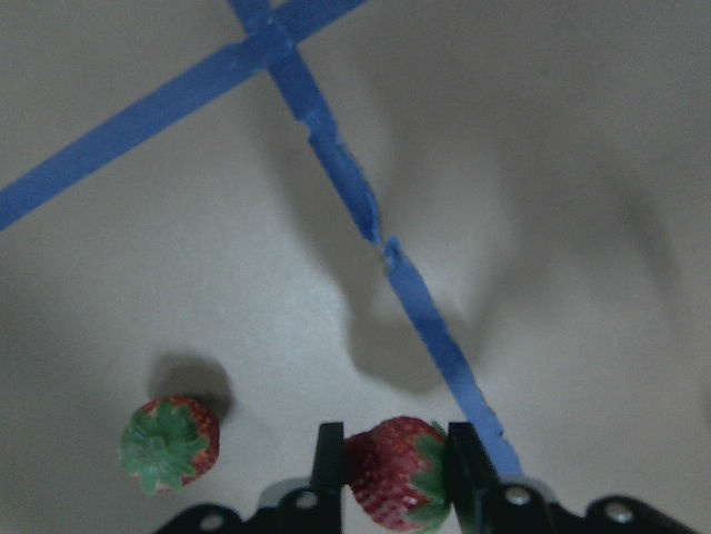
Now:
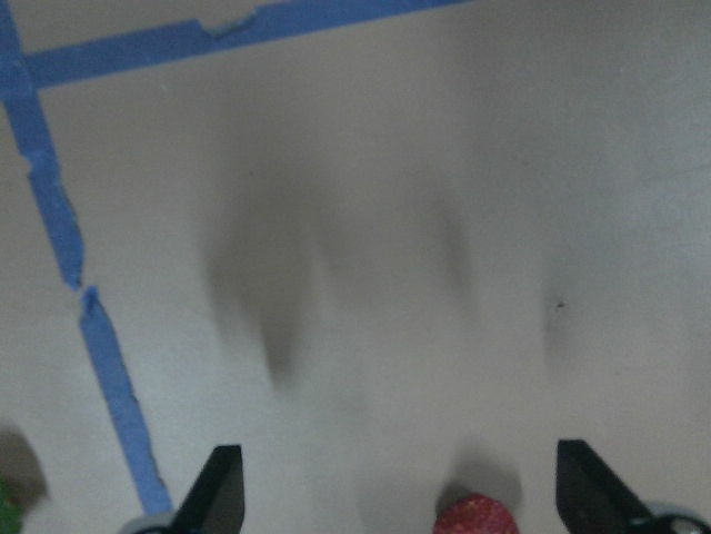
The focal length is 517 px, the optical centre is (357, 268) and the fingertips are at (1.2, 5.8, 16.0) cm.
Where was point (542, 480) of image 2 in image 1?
out of view
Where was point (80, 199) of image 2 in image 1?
[362, 152]
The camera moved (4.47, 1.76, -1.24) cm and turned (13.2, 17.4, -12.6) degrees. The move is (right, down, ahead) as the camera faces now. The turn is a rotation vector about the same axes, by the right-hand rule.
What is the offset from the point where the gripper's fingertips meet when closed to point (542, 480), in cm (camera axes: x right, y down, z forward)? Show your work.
Same point in image 1: out of view, so can't triangulate
Estimated depth ≈ 20.0 cm
Right of the camera = (x - centre x) * depth / focal length = (542 - 357) * 20.0 / 517 = 7.2 cm
Down from the camera = (y - centre y) * depth / focal length = (480 - 268) * 20.0 / 517 = 8.2 cm
From the fingertips = (right, down, depth) - fingertips = (7.2, 8.2, 20.0) - (1.2, 5.8, 16.0) = (6.0, 2.4, 4.0) cm
Between the fingers? no
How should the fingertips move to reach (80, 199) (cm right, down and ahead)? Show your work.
Same point in image 1: (362, 152)
Lens distortion: small
Without the rotation = (362, 152) rotated by (-13.2, -17.4, 12.6) degrees = (216, 257)
Disparity in x = 216 - 80 = 136 px
Pixels from centre = 216 - 357 = -141 px
Depth = (focal length * move right - pixels from centre * move ahead) / disparity = (517 * 4.47 - (-141) * (-1.24)) / 136 = (2310.99 - 174.84) / 136 = 2136.15 / 136 = 15.7 cm
Right of the camera = (x - centre x) * depth / focal length = (80 - 357) * 15.7 / 517 = -8.4 cm
Down from the camera = (y - centre y) * depth / focal length = (199 - 268) * 15.7 / 517 = -2.1 cm
From the fingertips = (right, down, depth) - fingertips = (-8.4, -2.1, 15.7) - (1.2, 5.8, 16.0) = (-9.6, -7.9, -0.3) cm
Between the fingers? no
